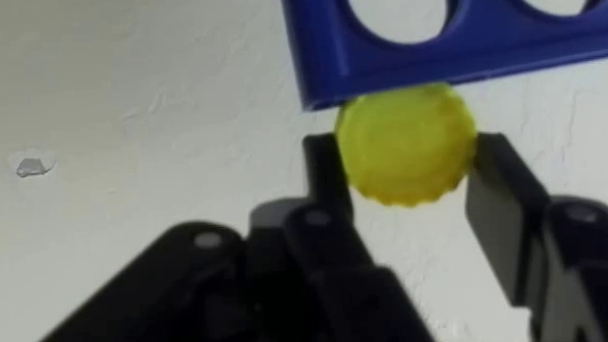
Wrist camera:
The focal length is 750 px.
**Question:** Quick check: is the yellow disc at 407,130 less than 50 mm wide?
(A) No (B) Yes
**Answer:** B

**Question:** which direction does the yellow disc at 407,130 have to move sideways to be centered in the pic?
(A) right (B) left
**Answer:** B

